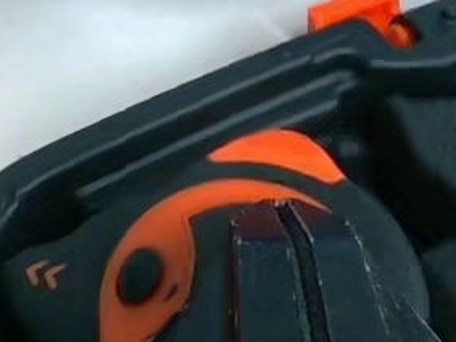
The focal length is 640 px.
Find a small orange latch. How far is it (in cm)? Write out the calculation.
Location: (374, 4)
Edge pixels: (308, 14), (398, 14)
Size in the image = 398 - 308 = 90 px
Actual size: about 2.1 cm
Distance = focal length * actual size / size in the image = 640 * 2.1 / 90 = 14.9 cm
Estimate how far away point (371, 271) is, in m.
0.072
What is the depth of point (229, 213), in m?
0.106
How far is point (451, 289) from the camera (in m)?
0.102
